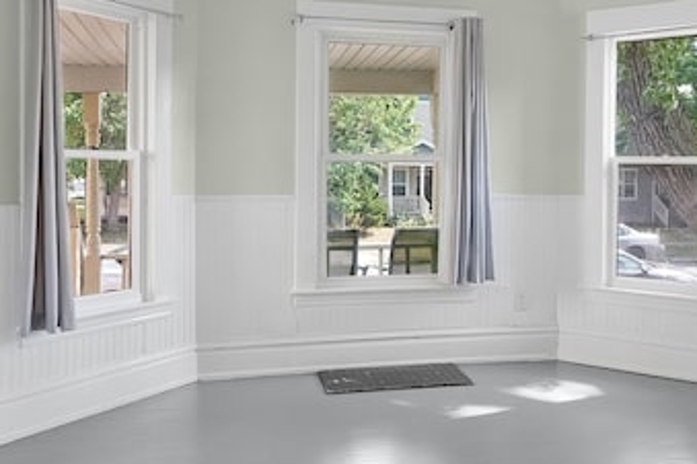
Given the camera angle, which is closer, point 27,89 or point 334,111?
point 27,89

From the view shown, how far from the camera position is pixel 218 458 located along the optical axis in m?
3.52

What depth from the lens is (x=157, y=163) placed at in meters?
4.41

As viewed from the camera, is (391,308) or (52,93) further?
(391,308)

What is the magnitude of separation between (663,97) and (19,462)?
13.2ft

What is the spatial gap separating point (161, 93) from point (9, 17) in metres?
0.95

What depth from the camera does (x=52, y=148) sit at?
366cm

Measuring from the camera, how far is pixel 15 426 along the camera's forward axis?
151 inches

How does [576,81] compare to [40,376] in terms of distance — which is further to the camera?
[576,81]

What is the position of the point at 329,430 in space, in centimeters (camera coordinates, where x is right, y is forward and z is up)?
(-8, 387, -95)

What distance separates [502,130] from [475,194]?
0.52 m

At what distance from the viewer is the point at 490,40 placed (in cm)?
494

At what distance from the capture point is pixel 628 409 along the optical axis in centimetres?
410

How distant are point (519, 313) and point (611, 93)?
1.57 m

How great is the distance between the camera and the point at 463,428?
3.85m

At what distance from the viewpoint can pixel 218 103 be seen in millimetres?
4670

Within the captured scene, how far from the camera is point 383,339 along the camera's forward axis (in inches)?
198

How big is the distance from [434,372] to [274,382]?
38.4 inches

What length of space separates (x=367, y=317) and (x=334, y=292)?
0.27m

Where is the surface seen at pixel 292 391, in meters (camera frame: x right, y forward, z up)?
(-0.31, 4.53, -0.90)

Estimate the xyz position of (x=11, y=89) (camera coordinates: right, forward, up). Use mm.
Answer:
(-1581, 3685, 678)
